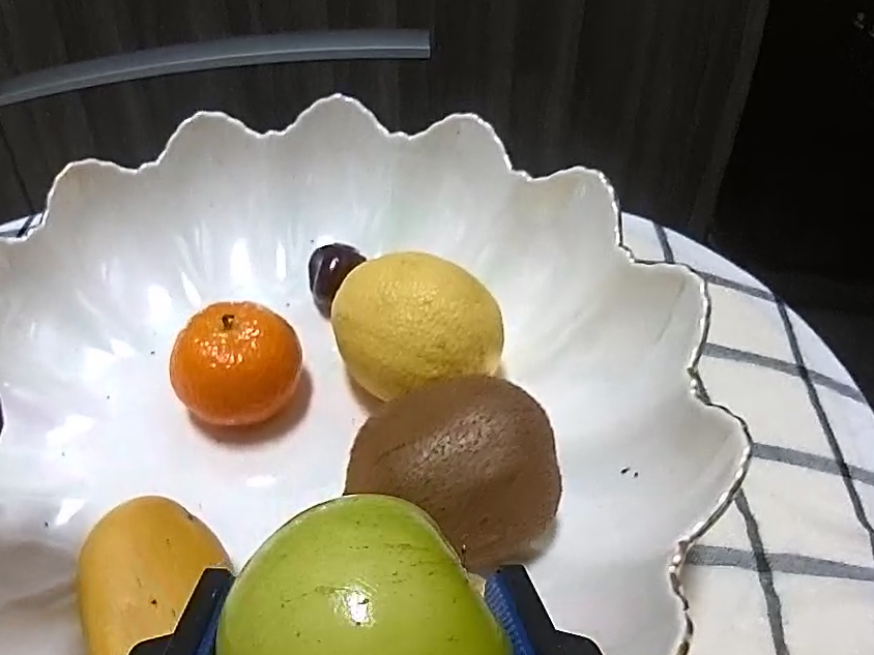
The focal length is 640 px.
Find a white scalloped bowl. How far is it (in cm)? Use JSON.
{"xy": [105, 242], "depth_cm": 26.1}
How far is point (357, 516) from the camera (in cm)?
9.5
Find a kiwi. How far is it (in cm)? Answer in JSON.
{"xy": [456, 466], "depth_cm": 16.9}
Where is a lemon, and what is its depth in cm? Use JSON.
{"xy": [415, 324], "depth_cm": 20.1}
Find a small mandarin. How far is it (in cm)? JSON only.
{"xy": [235, 364], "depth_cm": 21.4}
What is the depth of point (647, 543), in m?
0.160
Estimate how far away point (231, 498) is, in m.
0.222
